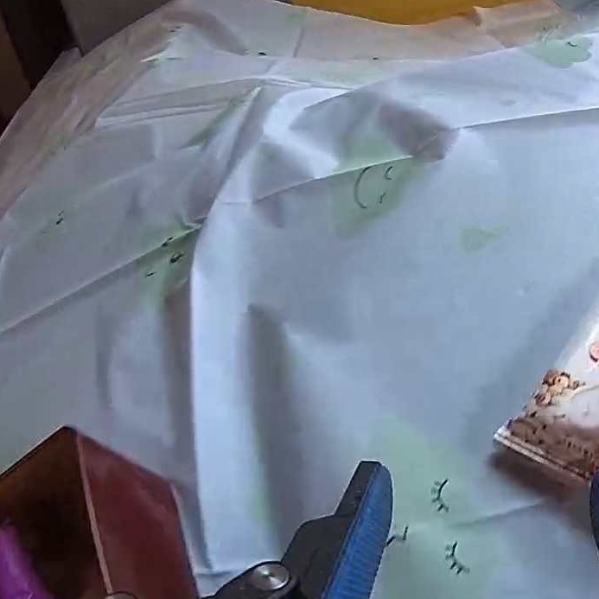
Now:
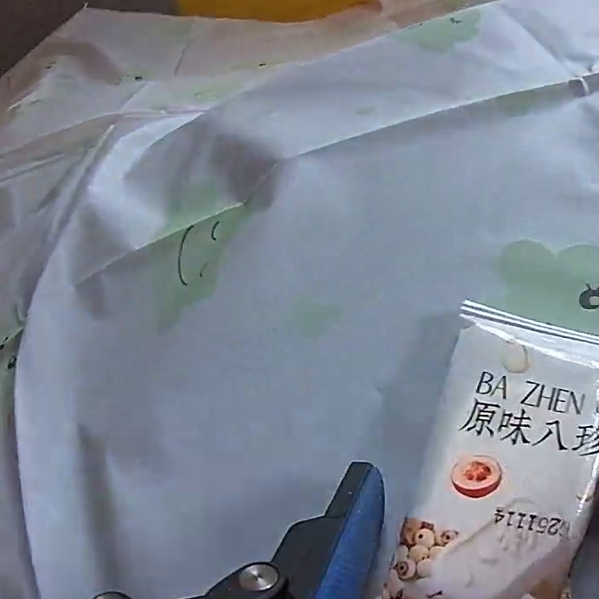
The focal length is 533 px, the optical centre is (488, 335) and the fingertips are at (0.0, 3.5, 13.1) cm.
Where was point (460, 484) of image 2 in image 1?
[594, 355]
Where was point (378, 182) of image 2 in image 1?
[519, 153]
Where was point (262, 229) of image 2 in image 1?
[433, 174]
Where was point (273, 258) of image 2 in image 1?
[442, 195]
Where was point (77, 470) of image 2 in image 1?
[248, 339]
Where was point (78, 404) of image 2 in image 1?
[252, 289]
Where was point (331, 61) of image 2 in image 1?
[473, 62]
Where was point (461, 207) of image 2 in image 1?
[580, 177]
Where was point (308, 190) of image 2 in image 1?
[468, 152]
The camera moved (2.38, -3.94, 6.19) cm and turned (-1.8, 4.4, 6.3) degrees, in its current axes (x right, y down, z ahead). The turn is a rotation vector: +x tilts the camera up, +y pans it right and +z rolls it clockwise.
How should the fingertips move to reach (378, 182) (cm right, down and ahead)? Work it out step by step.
Same point in image 1: (519, 153)
Lens distortion: too large to triangulate
Depth ≈ 16.8 cm
Right of the camera ≈ -3.6 cm
Down from the camera ≈ -5.0 cm
From the fingertips = (right, down, depth) − fingertips = (-3.6, -5.0, 16.8) − (0.0, 3.5, 13.1) = (-3.6, -8.5, 3.7) cm
Would closing now pinch that exact spot? no
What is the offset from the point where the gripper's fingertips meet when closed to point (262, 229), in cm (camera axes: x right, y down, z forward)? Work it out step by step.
Same point in image 1: (433, 174)
Lens distortion: too large to triangulate
Depth ≈ 16.3 cm
Right of the camera ≈ -7.5 cm
Down from the camera ≈ -3.5 cm
From the fingertips = (right, down, depth) − fingertips = (-7.5, -3.5, 16.3) − (0.0, 3.5, 13.1) = (-7.5, -7.0, 3.2) cm
Would closing now pinch that exact spot? no
